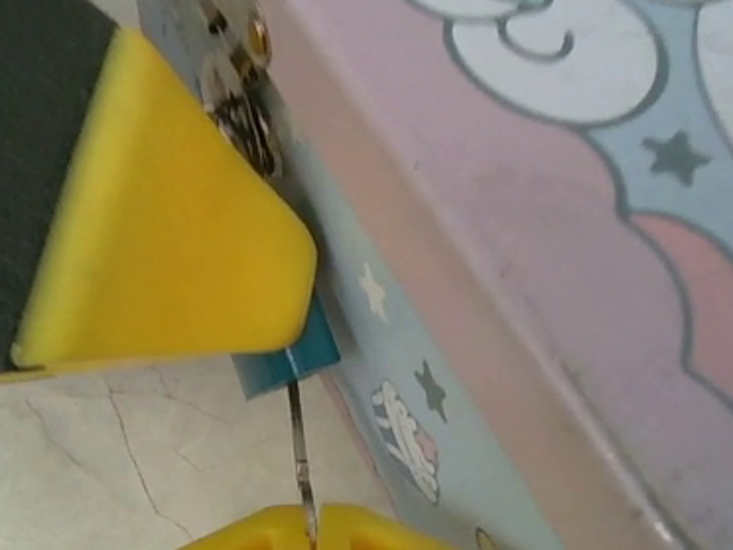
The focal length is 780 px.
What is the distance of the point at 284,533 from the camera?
3.25 inches

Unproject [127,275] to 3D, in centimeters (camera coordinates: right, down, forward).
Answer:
(-2.4, 0.0, 7.5)

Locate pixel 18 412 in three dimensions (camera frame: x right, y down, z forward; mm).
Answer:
(-82, 32, 176)

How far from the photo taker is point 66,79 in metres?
0.073

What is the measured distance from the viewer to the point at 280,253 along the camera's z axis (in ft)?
0.306

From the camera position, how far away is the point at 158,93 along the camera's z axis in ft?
0.253

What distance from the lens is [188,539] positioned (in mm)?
159

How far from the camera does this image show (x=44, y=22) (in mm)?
73

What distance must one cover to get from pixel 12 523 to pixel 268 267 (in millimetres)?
113

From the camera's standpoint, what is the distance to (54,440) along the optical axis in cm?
17.2

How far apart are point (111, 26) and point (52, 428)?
0.408 feet

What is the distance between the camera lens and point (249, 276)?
0.089 meters

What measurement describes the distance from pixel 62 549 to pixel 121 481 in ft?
0.060

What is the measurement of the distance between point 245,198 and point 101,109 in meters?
0.020
